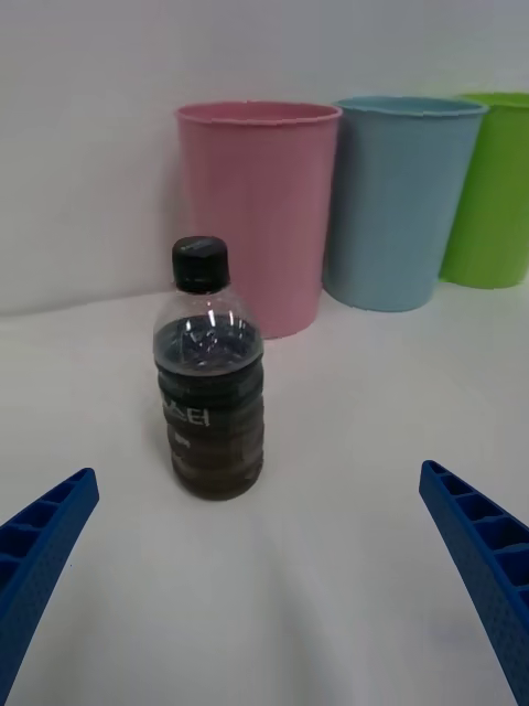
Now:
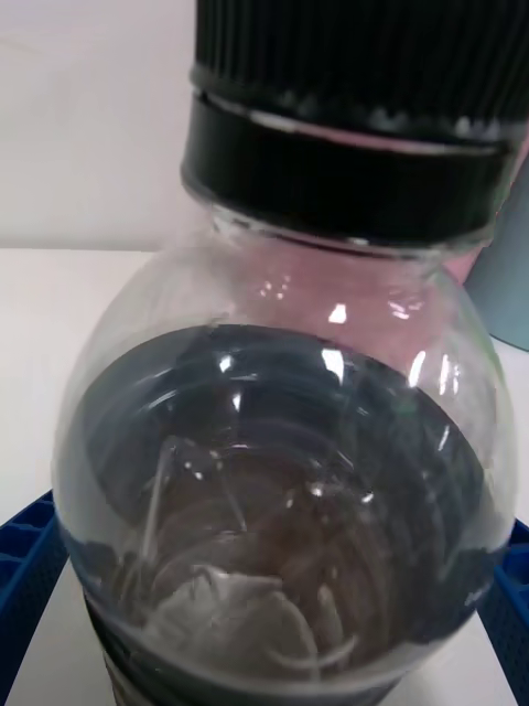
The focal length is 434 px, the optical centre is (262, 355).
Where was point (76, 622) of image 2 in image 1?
[151, 464]
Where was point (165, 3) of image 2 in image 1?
[117, 155]
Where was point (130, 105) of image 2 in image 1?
[104, 212]
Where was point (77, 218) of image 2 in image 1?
[81, 285]
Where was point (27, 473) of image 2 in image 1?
[105, 420]
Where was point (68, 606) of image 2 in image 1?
[145, 460]
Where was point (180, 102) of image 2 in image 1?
[134, 204]
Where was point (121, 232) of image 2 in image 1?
[110, 288]
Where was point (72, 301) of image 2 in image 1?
[93, 336]
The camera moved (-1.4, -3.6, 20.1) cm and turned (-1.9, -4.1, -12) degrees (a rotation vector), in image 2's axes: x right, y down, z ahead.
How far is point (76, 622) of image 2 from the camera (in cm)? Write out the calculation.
Match in image 1: (151, 464)
Lens distortion: small
Corrected for the turn = (151, 464) rotated by (1.9, 4.1, 12) degrees = (166, 426)
Parallax in y = 426 - 622 = -196 px
Pixels from centre = 426 - 355 = 71 px
Depth = (focal length * move down - pixels from centre * move ahead) / parallax = (434 * (-3.6) - 71 * 20.1) / (-196) = (-1562.4 - 1427.1) / (-196) = -2989.5 / (-196) = 15.3 cm
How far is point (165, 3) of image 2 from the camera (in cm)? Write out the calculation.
Match in image 1: (117, 155)
Lens distortion: small
Corrected for the turn = (117, 155) rotated by (1.9, 4.1, 12) degrees = (194, 118)
Parallax in y = 118 - 3 = 115 px
Pixels from centre = 118 - 355 = -237 px
Depth = (focal length * move down - pixels from centre * move ahead) / parallax = (434 * (-3.6) - (-237) * 20.1) / 115 = (-1562.4 - (-4763.7)) / 115 = 3201.3 / 115 = 27.8 cm
